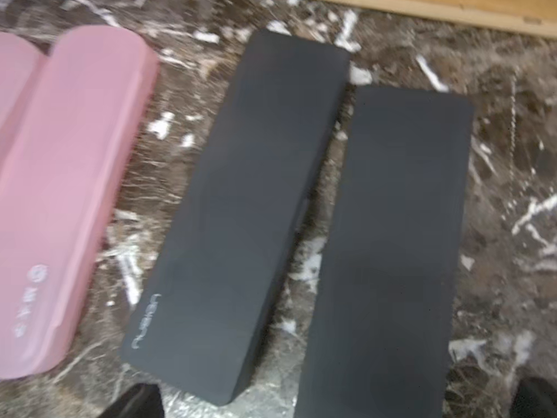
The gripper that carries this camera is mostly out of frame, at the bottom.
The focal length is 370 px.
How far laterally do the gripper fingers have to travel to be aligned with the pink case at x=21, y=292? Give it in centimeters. left 18.3 centimeters
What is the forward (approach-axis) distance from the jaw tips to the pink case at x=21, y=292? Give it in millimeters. approx. 108 millimeters
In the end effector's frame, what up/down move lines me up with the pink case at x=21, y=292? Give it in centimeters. down 5.9 centimeters
